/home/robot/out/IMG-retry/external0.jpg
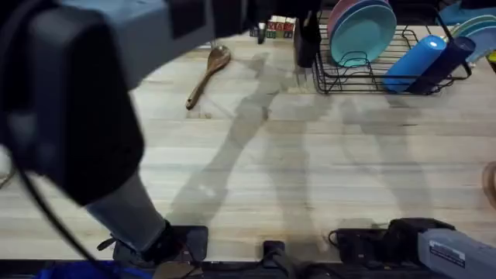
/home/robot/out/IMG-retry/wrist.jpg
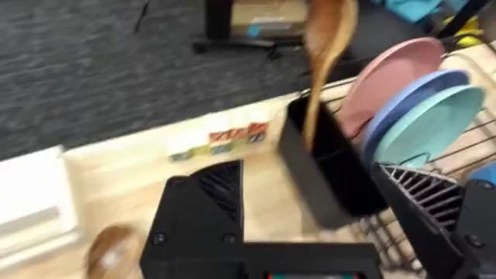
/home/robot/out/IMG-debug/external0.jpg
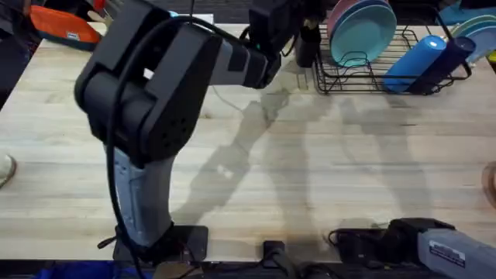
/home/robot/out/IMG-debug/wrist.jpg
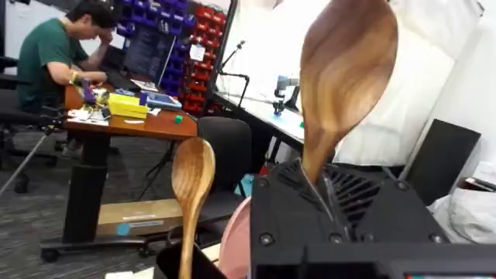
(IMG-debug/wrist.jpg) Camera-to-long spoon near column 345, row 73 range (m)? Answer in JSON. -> {"answer_m": 0.181}
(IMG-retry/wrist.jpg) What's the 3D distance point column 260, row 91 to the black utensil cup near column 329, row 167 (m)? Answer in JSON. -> {"answer_m": 1.268}
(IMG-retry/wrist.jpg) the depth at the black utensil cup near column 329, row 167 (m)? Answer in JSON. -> {"answer_m": 0.382}
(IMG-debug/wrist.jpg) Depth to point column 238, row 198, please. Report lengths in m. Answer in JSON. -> {"answer_m": 1.636}
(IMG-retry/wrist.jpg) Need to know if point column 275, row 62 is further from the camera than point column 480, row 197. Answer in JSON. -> {"answer": true}
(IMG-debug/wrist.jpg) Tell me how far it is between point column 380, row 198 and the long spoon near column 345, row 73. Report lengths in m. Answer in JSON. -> {"answer_m": 0.080}
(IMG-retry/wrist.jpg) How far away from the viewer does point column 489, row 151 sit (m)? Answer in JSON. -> {"answer_m": 0.494}
